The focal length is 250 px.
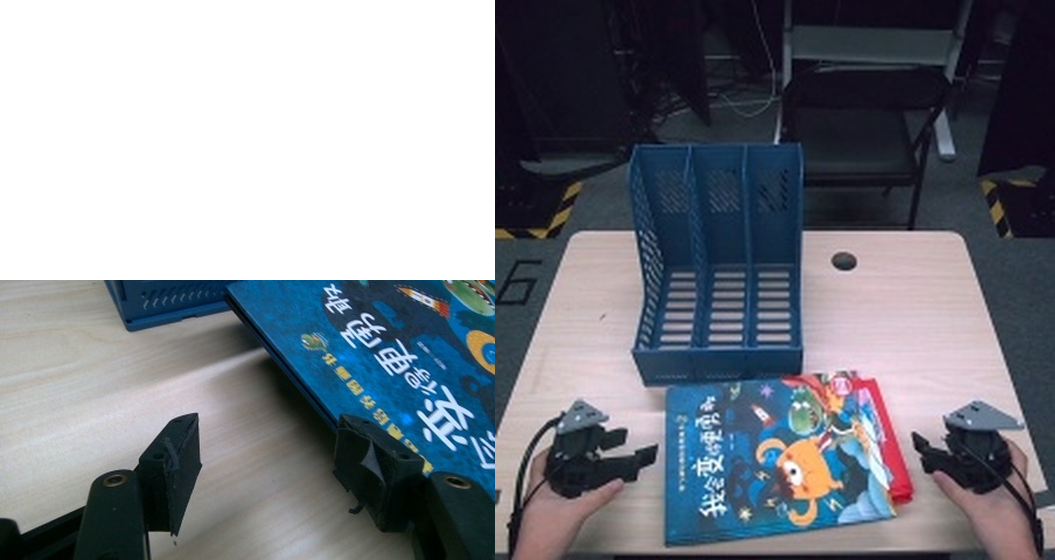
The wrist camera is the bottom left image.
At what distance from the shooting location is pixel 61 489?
0.124 meters

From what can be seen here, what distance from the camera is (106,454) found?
0.445 feet

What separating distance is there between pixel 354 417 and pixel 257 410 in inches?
3.25

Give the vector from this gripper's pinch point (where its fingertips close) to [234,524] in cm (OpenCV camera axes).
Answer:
(-1.6, 4.8, 2.1)

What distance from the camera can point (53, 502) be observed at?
0.121m

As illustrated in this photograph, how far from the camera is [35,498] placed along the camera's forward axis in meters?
0.120

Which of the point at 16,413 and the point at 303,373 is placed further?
the point at 16,413

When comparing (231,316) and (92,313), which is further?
(231,316)

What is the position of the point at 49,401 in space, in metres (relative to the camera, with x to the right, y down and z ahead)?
(-0.111, -0.010, 0.141)

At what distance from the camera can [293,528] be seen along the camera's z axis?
0.140m

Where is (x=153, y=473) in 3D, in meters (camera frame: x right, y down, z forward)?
(-0.025, 0.014, 0.068)

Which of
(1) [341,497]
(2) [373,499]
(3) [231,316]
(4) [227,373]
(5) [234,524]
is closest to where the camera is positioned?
(2) [373,499]

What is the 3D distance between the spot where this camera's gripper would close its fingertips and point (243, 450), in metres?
0.044

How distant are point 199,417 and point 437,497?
12.5cm

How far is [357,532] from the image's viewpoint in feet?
0.485

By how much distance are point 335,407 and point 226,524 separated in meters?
0.083

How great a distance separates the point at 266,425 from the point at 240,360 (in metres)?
0.054

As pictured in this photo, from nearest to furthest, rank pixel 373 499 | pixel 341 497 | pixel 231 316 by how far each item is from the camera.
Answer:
pixel 373 499 → pixel 341 497 → pixel 231 316

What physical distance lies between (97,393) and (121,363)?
0.025m

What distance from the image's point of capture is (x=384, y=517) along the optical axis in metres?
0.074

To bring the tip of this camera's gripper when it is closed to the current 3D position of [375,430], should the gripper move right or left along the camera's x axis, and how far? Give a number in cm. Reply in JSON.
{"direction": "right", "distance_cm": 3.3}

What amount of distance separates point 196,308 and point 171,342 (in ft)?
0.113

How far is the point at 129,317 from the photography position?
0.168 metres

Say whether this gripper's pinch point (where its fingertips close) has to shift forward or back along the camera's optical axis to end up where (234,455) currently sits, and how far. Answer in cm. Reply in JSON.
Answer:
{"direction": "forward", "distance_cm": 3.8}

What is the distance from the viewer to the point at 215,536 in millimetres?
130

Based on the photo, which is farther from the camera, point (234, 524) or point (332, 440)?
point (332, 440)

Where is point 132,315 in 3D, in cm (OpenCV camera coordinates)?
(-7.6, -6.9, 16.8)
